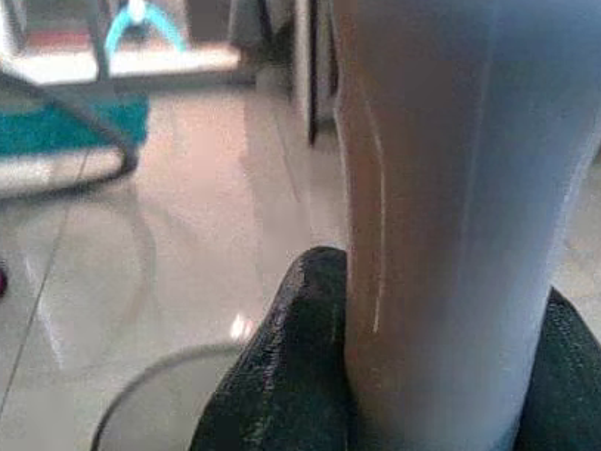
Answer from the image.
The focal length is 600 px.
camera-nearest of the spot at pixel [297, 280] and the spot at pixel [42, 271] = The spot at pixel [297, 280].
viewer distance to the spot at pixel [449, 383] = 5.6 cm.
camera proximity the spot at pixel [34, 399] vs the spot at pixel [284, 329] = The spot at pixel [284, 329].
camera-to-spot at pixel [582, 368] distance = 6.4 cm.
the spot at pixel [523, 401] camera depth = 6.3 cm.
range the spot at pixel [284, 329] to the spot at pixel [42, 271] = 118.9 cm.
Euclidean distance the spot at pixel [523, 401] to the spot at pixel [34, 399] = 98.1 cm.
